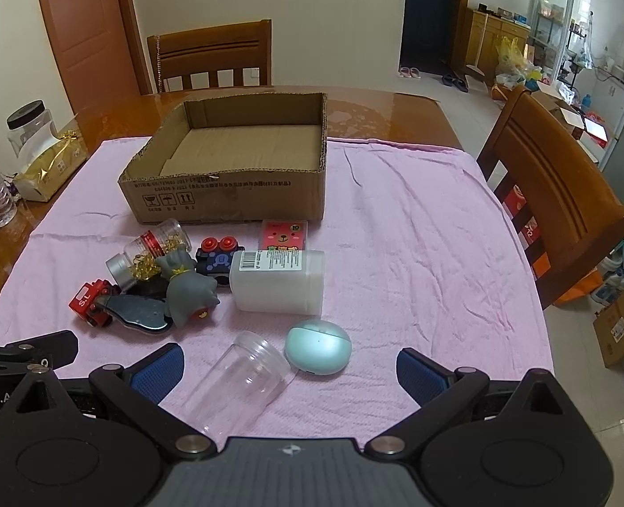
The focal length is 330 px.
Where along the depth axis is the gold-filled jar, counting from the camera? -> Estimated at 311mm.
Find a pink towel. Give the pixel, then the depth in mm. -> [414, 256], 371mm
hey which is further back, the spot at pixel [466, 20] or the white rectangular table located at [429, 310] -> I don't see any white rectangular table in this image.
